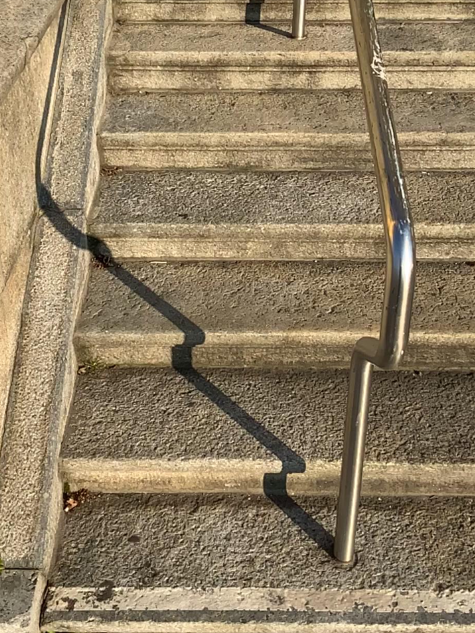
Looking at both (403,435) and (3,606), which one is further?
(403,435)

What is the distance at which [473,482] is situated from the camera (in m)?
1.95

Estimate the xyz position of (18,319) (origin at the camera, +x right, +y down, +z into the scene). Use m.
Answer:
(-0.52, 0.01, 1.94)

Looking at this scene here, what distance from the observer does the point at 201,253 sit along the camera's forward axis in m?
2.23

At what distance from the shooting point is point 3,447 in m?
1.81

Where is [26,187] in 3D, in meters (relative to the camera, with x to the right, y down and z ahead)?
(-0.49, -0.30, 1.86)

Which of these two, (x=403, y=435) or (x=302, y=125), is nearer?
(x=403, y=435)

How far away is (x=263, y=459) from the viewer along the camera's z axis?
194 centimetres

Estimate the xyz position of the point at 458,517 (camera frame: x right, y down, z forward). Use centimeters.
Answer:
(50, 45, 195)

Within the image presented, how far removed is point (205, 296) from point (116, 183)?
0.44 meters

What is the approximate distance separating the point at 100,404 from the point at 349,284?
2.43ft

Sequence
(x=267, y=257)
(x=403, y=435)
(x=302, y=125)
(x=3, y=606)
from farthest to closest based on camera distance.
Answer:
(x=302, y=125), (x=267, y=257), (x=403, y=435), (x=3, y=606)

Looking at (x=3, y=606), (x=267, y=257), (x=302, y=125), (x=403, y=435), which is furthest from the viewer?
(x=302, y=125)

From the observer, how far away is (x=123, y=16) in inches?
108

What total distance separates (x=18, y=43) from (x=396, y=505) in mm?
1316

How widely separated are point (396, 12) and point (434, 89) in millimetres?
399

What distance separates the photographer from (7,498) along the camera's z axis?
5.80ft

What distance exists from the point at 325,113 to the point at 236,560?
55.4 inches

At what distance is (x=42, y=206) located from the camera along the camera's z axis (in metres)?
2.04

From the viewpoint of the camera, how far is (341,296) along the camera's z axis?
87.4 inches

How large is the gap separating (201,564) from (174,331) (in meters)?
0.57

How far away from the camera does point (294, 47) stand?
271cm

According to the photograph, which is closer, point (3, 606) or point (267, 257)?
point (3, 606)
